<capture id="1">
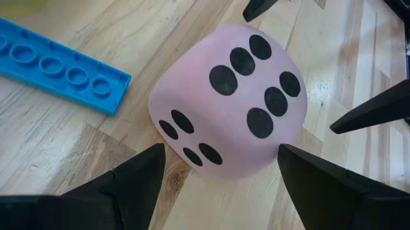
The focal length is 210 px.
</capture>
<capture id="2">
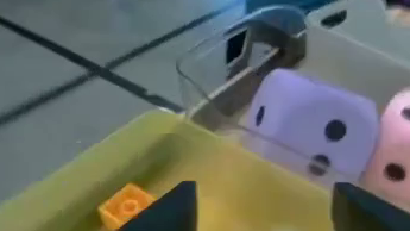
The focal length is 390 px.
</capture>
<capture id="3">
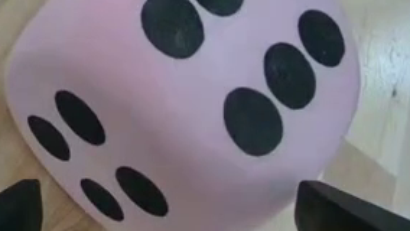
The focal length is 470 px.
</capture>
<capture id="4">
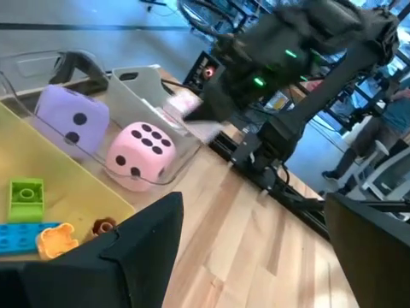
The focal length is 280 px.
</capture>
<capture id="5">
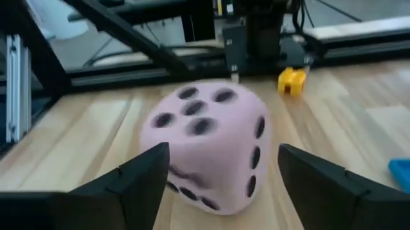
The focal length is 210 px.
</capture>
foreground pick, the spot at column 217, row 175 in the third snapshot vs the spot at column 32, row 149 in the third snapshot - the spot at column 217, row 175 in the third snapshot
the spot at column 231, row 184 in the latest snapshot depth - 12.9 centimetres
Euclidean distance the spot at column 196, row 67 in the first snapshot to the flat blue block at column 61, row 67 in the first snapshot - 10.0 centimetres
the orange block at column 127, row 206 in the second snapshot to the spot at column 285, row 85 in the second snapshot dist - 14.5 centimetres
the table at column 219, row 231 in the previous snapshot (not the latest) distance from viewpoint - 49.1 centimetres
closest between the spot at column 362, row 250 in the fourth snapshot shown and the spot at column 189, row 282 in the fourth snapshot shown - the spot at column 362, row 250 in the fourth snapshot shown
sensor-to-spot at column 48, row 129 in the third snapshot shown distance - 13.1 centimetres
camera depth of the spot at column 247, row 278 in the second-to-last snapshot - 44.8 centimetres
